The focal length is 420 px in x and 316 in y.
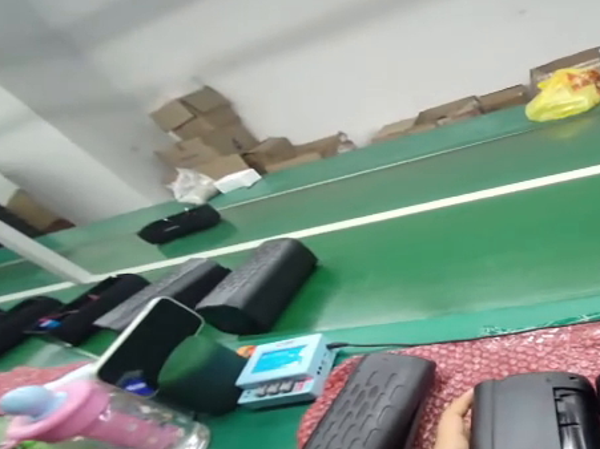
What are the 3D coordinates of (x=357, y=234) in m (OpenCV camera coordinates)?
(0.122, 0.026, 0.960)

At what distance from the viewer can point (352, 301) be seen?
2.268 ft

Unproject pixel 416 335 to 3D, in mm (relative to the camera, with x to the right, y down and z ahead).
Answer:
(136, 185, 506)

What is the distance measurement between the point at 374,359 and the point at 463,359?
0.322ft

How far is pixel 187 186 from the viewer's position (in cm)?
205.3

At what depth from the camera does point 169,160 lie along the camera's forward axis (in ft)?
15.62

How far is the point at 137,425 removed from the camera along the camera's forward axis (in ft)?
1.67

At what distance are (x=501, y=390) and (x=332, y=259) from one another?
62.6 cm

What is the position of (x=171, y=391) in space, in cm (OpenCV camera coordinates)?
(-14.3, 26.1, 55.2)

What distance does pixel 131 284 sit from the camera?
1226mm

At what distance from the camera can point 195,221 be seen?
1.70 metres

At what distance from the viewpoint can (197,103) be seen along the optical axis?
4.20 meters

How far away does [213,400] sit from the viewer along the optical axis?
573 millimetres

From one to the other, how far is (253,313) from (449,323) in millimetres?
327

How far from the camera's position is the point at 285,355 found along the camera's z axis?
22.37 inches
